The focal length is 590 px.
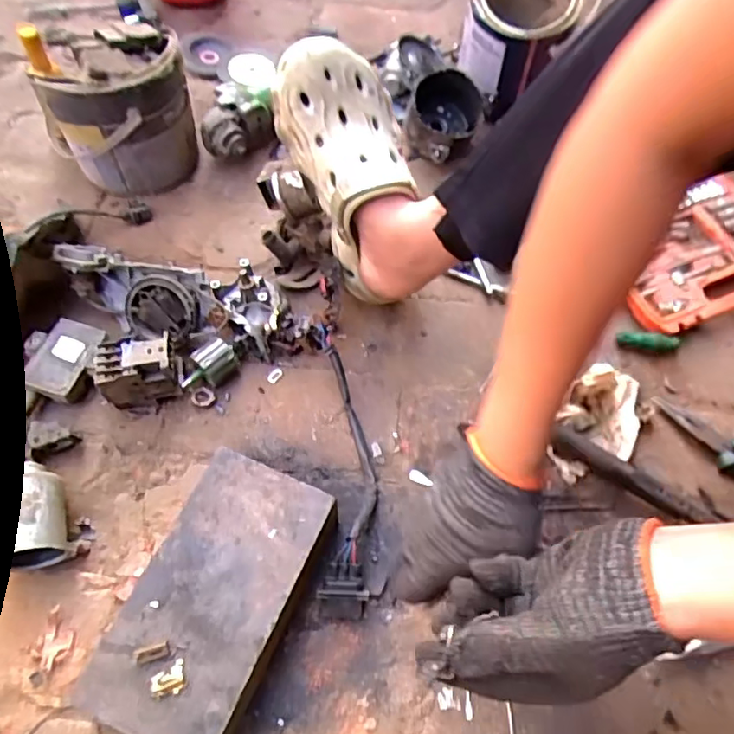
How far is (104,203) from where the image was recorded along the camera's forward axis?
2.389 feet

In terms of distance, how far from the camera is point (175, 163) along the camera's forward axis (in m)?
0.72

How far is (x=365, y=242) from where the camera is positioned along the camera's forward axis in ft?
1.86

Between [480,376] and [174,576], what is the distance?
371 mm

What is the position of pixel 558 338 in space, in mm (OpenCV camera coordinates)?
(103, -15, 316)

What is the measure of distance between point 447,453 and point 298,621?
21.4cm

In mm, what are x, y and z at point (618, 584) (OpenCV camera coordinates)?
(123, 106, 286)

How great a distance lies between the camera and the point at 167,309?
61.3 centimetres

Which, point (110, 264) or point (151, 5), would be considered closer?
point (110, 264)

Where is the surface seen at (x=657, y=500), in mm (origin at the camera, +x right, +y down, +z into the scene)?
(288, 132, 580)

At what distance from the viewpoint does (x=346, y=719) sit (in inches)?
19.27

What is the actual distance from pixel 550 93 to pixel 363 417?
14.07 inches

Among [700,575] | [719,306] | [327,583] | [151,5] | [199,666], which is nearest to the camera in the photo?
[700,575]

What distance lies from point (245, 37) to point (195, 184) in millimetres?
313

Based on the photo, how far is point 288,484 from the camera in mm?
519

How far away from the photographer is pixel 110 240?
2.346ft

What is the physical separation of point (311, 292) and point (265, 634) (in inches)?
14.69

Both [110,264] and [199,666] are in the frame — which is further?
[110,264]

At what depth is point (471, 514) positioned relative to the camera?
397mm

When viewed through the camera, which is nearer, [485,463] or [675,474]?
[485,463]

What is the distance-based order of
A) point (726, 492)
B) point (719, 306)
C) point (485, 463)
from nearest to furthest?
point (485, 463) → point (726, 492) → point (719, 306)

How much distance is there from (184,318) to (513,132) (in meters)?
0.37

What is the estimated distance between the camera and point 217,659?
451 mm
